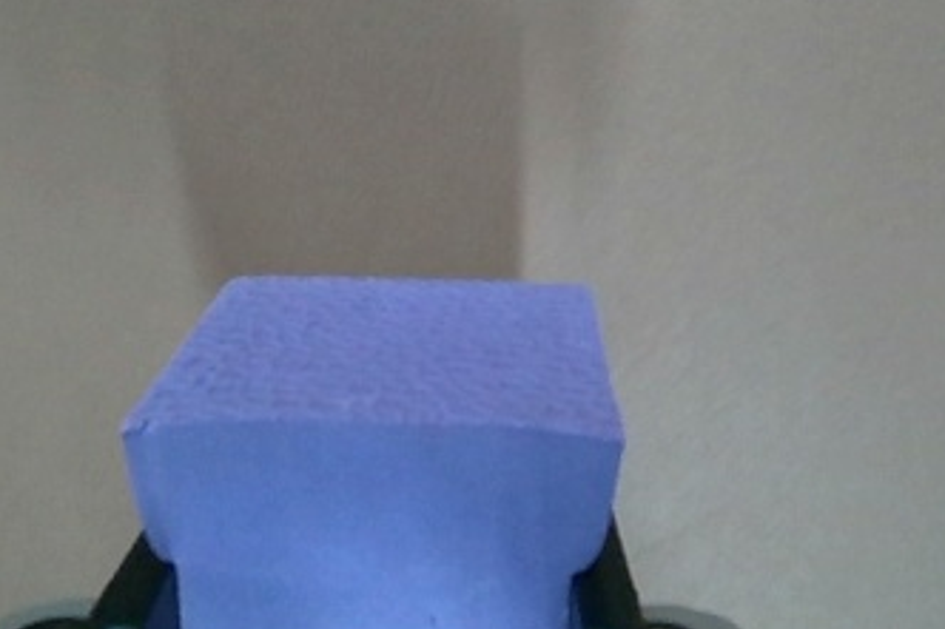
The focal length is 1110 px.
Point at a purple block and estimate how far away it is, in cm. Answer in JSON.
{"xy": [371, 462], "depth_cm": 13.1}
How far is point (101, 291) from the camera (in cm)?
24.0
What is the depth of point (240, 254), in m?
0.237
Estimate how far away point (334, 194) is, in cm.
23.4
